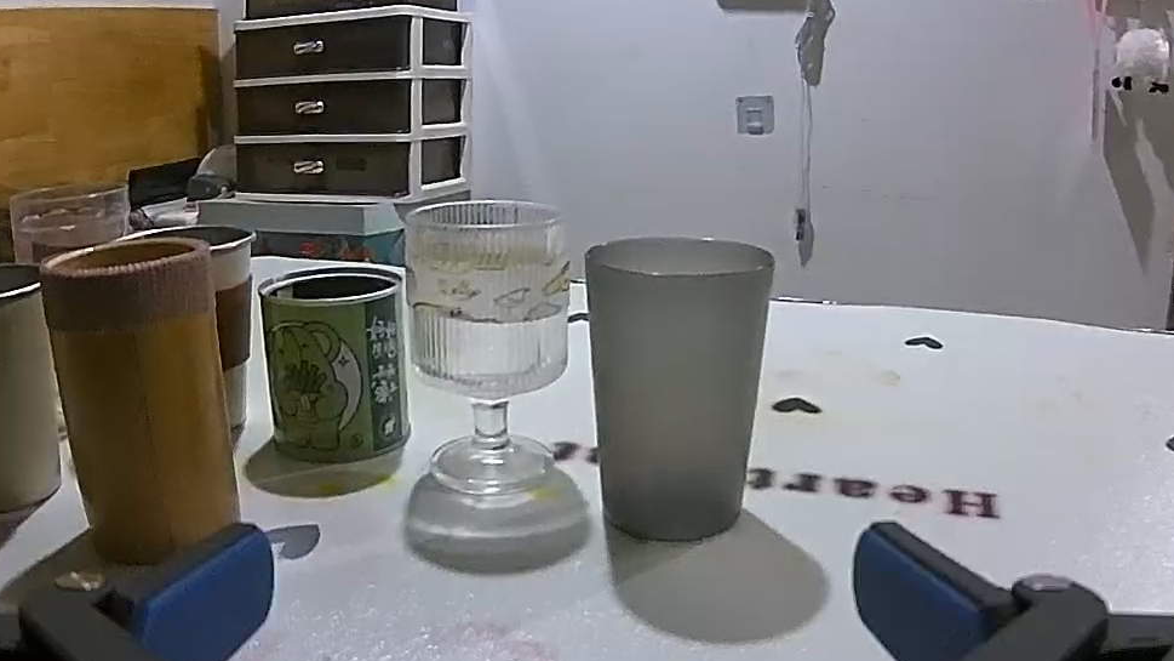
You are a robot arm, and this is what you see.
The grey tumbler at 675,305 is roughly 64 mm across.
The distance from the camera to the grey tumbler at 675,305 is 327 mm.
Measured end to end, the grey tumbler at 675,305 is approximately 123 mm.
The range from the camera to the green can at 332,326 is 409 mm.
